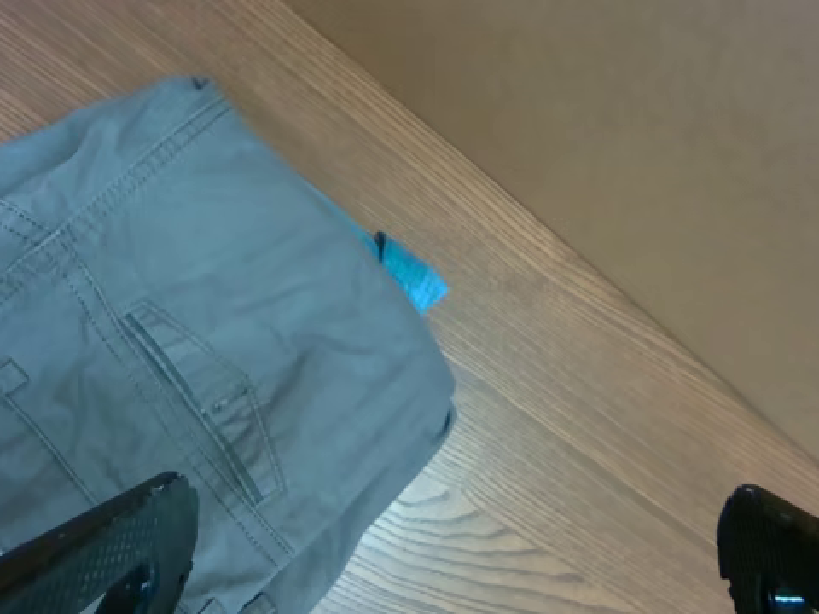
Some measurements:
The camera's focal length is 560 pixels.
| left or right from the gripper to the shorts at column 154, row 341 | left |
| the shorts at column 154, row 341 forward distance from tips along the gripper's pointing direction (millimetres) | 181 |
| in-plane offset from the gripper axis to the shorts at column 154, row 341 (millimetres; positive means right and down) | [-162, 71] |
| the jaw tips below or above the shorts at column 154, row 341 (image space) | below |
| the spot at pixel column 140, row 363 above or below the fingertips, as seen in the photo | above |
